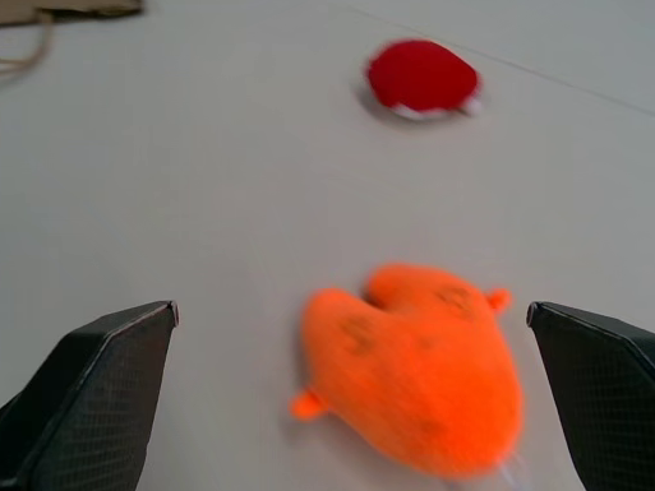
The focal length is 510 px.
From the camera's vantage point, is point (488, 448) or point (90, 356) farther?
point (488, 448)

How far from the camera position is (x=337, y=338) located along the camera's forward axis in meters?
0.203

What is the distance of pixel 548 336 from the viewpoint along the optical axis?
0.320ft

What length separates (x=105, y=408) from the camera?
69mm

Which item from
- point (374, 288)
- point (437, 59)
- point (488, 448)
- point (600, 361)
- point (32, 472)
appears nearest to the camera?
point (32, 472)

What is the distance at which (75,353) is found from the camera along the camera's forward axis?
0.069m

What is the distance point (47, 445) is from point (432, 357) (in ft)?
0.478

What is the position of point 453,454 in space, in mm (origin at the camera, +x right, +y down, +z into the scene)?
(44, 72, 170)

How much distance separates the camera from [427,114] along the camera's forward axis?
1.123ft

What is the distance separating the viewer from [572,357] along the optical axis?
87 mm

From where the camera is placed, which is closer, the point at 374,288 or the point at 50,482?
the point at 50,482

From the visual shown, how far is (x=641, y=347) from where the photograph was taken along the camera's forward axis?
0.071 meters

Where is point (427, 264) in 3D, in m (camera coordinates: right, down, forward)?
(0.053, 0.010, 0.271)

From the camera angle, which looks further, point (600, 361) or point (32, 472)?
point (600, 361)

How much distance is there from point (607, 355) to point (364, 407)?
12.3 cm

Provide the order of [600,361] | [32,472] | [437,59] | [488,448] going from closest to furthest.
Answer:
[32,472] < [600,361] < [488,448] < [437,59]

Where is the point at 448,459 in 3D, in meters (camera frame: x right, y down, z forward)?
(0.042, 0.074, 0.171)

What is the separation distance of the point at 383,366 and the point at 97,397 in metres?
0.132

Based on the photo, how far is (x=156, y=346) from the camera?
0.303 feet

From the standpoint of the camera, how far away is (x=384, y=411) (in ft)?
0.596

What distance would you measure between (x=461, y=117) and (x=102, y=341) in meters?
0.334

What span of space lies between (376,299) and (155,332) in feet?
0.528

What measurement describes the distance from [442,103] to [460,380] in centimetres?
22.2
